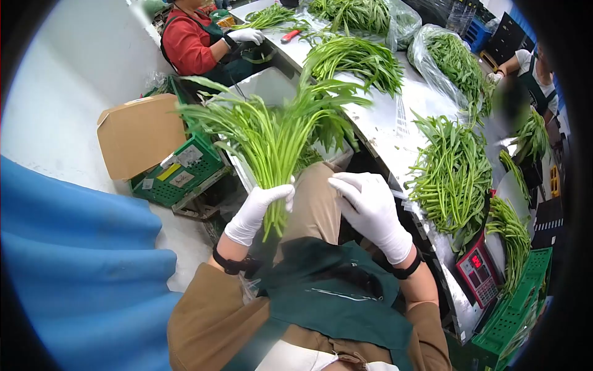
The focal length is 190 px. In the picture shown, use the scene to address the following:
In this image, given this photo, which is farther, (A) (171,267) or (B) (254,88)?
(B) (254,88)

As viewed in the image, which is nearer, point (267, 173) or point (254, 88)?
point (267, 173)

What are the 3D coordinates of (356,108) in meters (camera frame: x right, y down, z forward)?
(0.227, -0.239, 0.551)

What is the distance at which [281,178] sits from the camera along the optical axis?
0.337 meters

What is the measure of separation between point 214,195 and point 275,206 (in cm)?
127.9

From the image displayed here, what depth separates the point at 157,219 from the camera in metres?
0.570

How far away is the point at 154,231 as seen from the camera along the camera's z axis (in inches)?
20.16

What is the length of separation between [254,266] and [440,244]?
20.75 inches

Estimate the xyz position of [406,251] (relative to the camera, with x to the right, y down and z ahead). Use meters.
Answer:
(0.206, 0.118, 0.264)

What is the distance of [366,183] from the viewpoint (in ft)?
0.886

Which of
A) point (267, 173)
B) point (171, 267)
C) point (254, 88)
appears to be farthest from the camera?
point (254, 88)

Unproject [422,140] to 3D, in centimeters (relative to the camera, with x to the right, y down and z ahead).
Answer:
(43.8, -13.7, 48.5)

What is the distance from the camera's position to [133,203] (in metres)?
0.547

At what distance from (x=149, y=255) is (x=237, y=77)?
0.917 m

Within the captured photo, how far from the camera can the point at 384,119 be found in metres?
0.530

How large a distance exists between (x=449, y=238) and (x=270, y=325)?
555 mm

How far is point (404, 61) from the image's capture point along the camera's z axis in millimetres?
623

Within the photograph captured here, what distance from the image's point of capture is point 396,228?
26.6cm

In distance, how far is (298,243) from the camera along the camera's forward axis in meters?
0.534

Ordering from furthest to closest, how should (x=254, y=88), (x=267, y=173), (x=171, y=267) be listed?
(x=254, y=88), (x=171, y=267), (x=267, y=173)

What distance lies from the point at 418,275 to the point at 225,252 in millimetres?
384

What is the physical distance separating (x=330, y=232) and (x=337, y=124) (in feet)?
1.012
